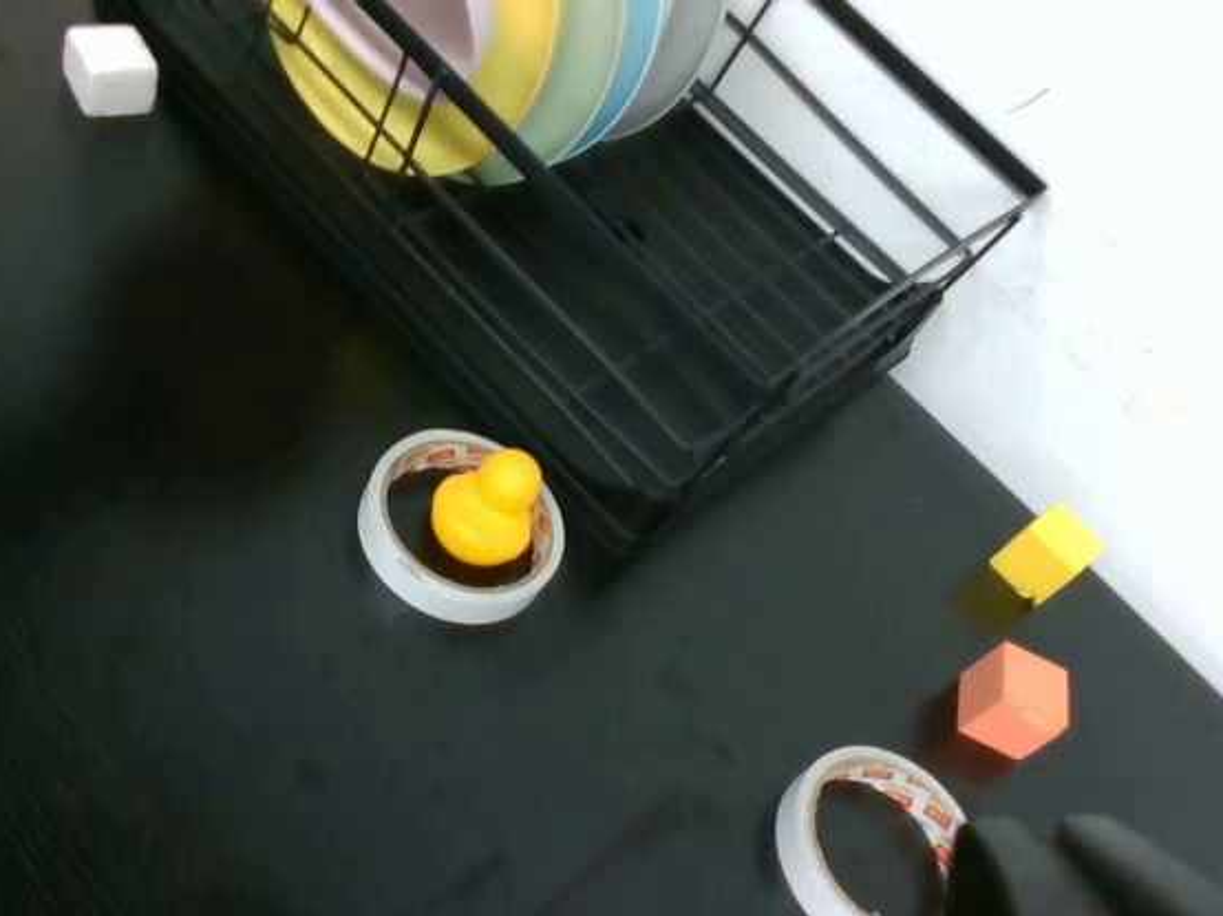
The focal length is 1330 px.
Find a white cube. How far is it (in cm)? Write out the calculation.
Position in the image: (111, 71)
Endpoints: (65, 70), (157, 70)
Size in pixels = 157 - 65 = 92 px
Real size ~ 4.4 cm
Depth = focal length * real size / size in pixels = 1330 * 4.4 / 92 = 63.6 cm
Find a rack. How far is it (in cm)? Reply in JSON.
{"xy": [656, 296], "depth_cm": 54.8}
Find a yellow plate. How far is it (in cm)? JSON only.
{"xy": [508, 78], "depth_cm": 63.9}
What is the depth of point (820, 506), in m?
0.713
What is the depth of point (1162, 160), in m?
0.682
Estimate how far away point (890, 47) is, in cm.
75.2
